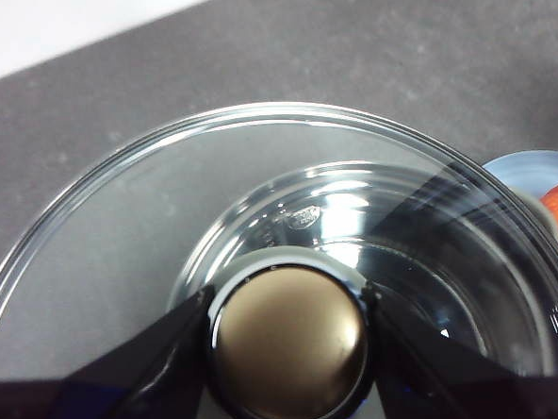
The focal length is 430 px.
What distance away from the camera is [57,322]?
1.356 ft

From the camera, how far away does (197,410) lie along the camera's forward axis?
0.111 meters

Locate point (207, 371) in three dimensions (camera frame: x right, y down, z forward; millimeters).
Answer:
(-18, 41, 108)

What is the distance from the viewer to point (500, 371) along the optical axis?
7.9 cm

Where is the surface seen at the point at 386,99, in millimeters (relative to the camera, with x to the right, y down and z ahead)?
(134, -136, 530)

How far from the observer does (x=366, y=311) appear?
11.4 cm

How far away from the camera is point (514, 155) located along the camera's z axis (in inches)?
17.08

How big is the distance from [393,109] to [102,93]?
38.7cm

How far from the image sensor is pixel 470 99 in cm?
51.6

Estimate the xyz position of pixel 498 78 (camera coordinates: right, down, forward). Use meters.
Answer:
(0.272, -0.162, 0.528)

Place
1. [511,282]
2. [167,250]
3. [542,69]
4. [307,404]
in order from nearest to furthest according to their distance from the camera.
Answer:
[307,404]
[511,282]
[167,250]
[542,69]

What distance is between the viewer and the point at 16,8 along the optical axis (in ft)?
1.831

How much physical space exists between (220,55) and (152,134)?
475mm

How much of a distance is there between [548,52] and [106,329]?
2.006 ft

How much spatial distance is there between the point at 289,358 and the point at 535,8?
68.3 cm

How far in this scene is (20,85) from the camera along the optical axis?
2.028ft

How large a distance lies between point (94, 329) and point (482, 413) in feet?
1.329

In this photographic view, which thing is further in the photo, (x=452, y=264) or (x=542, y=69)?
(x=542, y=69)

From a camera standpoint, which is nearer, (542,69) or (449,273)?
(449,273)

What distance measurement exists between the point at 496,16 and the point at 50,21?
0.611 metres

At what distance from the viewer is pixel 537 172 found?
42.6 centimetres

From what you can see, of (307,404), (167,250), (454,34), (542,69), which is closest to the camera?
(307,404)

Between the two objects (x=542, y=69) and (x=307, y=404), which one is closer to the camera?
(x=307, y=404)
